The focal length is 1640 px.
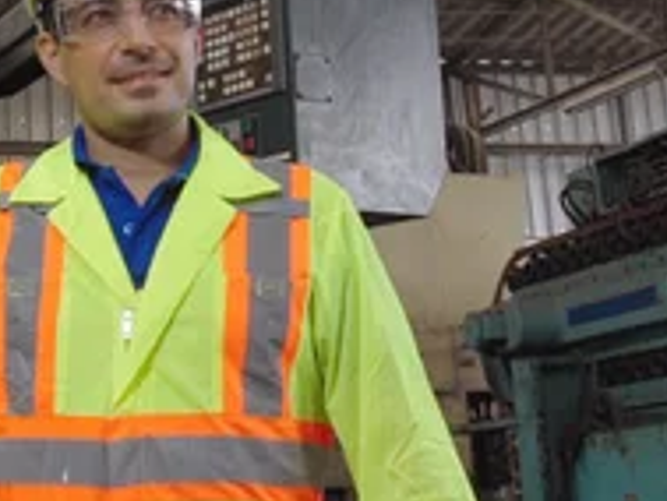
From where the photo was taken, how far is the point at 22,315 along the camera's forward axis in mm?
2005

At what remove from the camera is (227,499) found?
1.97 meters

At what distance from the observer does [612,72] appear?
1239 cm

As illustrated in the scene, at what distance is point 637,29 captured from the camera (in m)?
12.7

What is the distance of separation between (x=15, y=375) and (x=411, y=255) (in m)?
7.91

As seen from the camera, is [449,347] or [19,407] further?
[449,347]

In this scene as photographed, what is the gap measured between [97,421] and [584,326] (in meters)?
4.17

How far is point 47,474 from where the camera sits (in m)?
1.96

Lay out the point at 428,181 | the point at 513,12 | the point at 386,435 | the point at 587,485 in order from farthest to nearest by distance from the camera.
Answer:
the point at 513,12 > the point at 587,485 > the point at 428,181 > the point at 386,435

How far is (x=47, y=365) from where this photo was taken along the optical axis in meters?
1.99

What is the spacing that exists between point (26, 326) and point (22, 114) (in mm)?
10850

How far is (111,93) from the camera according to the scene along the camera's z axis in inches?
82.0

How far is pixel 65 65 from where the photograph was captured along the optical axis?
2.16 m

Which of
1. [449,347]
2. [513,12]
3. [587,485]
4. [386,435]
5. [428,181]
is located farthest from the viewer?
[513,12]

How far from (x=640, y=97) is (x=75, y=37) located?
13467mm

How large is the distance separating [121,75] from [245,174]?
0.67ft

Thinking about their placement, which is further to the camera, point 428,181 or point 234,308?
point 428,181

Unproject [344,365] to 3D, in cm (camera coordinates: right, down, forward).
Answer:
(1, 14, 205)

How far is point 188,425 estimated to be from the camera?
77.7 inches

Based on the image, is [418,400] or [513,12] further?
[513,12]

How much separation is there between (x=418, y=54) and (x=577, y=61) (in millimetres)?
11221

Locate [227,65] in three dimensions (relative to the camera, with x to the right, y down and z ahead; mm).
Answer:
(-199, -350, 3085)

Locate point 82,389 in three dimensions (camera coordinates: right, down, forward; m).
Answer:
(-0.30, 0.17, 1.98)
